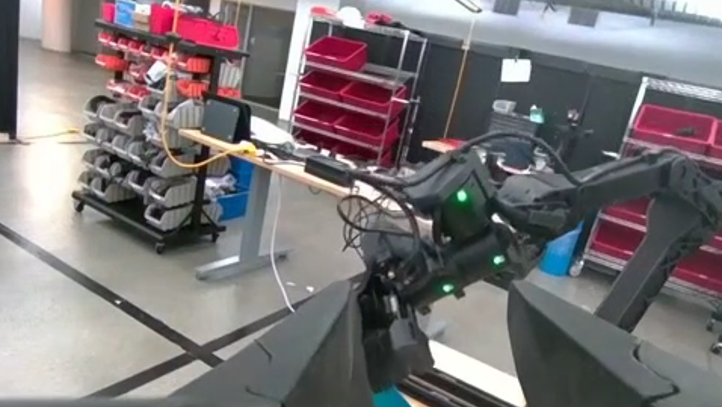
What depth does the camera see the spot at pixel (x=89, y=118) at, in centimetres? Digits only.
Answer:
333
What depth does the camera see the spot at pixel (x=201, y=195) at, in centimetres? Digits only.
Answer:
331
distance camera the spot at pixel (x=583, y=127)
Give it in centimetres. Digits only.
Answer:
466
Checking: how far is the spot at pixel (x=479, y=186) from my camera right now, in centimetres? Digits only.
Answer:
47
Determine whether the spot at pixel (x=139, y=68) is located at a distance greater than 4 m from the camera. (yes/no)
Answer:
No
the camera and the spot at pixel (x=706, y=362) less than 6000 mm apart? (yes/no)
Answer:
Yes
